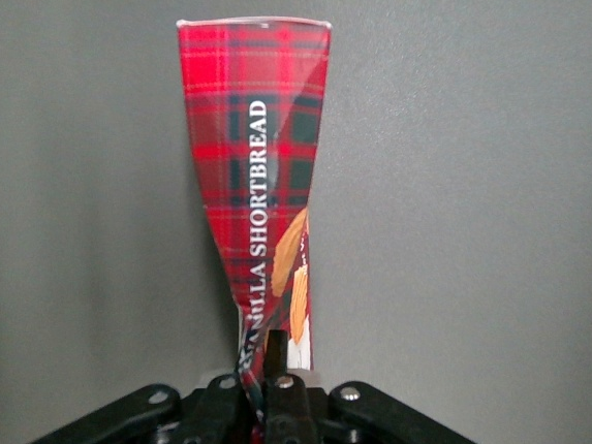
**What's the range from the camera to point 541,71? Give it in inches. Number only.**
9.2

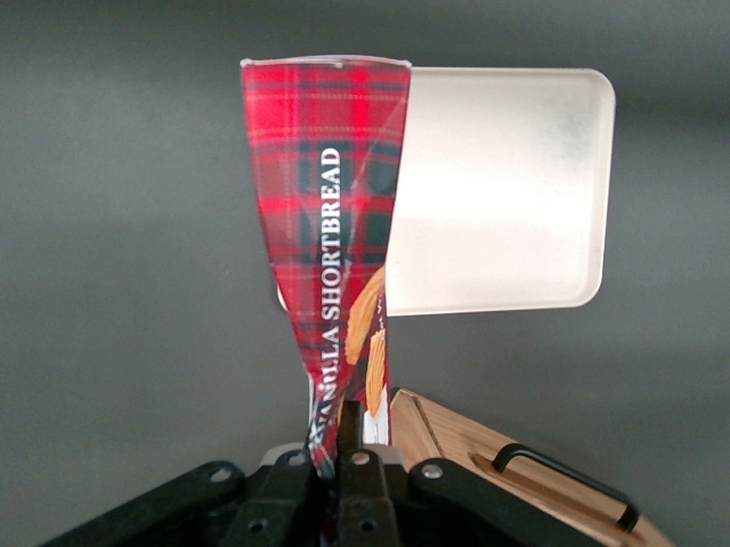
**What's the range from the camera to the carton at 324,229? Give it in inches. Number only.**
4.6

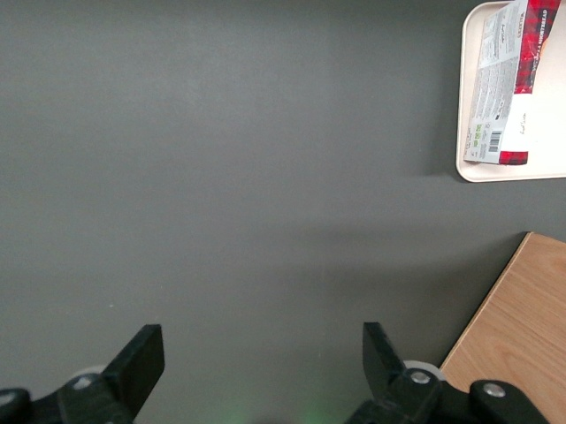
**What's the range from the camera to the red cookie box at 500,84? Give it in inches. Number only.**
18.5

